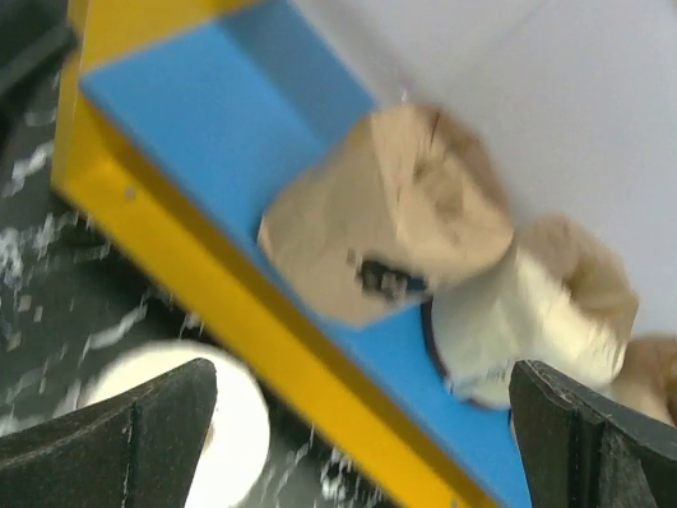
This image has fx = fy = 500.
To line up with the cream-wrapped roll @ 557,305, the gripper must shift right.
The approach-axis offset between the TCP and the white roll @ 233,453 is 5.2 cm.
For the fingertips to be even with the cream-wrapped roll @ 557,305, the arm must advance 11.0 cm.
